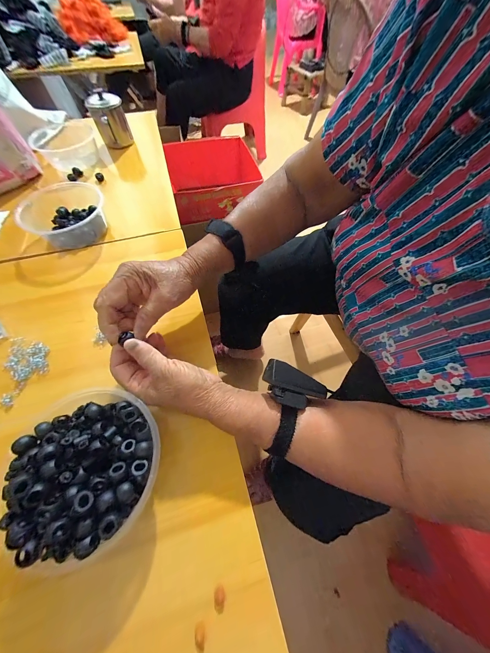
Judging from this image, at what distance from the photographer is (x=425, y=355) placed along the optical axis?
0.199m

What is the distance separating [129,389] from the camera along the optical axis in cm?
24.1

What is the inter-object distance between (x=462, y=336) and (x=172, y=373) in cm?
25.3

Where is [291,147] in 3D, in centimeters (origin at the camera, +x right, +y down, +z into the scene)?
(35.3, -136.8, 167.1)

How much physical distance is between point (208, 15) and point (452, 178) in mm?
1568

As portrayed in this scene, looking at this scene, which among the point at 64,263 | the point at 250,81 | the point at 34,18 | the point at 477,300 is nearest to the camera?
the point at 477,300

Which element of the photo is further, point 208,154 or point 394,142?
point 208,154

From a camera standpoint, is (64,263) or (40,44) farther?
(40,44)

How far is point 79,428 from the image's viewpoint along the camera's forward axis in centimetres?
23.5

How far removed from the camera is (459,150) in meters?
0.144

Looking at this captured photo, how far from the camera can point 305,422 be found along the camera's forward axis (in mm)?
228

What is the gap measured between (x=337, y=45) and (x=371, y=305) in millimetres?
1899

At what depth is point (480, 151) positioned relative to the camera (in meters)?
0.137

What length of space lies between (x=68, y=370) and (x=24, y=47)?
1366 millimetres

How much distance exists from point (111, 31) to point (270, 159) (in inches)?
38.77

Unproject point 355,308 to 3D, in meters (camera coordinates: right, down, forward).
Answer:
(0.150, -0.025, 0.298)

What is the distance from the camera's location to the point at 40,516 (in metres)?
0.178

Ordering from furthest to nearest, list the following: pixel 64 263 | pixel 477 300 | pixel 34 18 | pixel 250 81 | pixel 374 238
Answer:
pixel 250 81 > pixel 34 18 > pixel 64 263 > pixel 374 238 > pixel 477 300

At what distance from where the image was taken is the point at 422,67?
0.138 meters

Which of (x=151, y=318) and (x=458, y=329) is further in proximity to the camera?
(x=151, y=318)

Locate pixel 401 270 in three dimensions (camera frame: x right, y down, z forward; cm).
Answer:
(14.0, -5.0, 19.6)

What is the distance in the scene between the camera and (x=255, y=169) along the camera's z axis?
1126 mm

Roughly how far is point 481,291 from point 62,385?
44.8 cm
